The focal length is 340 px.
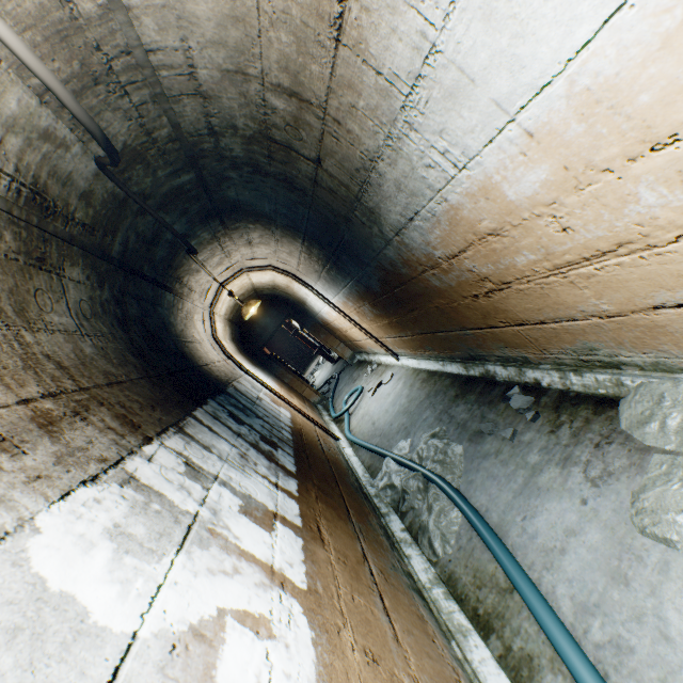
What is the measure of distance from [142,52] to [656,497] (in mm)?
2899

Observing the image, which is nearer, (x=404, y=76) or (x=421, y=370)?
(x=404, y=76)

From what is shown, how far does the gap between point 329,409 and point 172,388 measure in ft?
19.9

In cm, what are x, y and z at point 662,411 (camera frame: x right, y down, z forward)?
(159, 35, 169)

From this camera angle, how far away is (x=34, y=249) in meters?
1.55

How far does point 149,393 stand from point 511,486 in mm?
2309

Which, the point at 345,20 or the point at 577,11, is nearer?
the point at 577,11

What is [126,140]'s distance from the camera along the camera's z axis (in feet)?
5.97

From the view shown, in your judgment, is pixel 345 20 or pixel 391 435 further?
pixel 391 435

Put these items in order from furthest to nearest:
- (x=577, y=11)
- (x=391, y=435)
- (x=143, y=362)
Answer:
1. (x=391, y=435)
2. (x=143, y=362)
3. (x=577, y=11)

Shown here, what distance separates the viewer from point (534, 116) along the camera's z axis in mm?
1072

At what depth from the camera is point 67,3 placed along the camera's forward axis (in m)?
1.17

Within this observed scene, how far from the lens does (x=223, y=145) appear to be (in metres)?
2.19

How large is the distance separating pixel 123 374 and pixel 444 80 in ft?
6.48

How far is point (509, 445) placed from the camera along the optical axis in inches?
98.3

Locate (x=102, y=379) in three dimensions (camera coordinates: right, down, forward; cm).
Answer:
(-113, 18, 161)

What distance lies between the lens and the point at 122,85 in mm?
1539

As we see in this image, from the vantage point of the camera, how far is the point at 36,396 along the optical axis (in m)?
1.16

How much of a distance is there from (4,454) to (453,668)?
1.87m

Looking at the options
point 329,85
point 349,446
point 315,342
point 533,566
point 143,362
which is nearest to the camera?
point 329,85

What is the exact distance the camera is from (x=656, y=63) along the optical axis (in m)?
0.80

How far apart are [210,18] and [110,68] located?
486mm

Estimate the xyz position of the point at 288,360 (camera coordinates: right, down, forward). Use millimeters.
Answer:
(-2978, 1053, 19250)
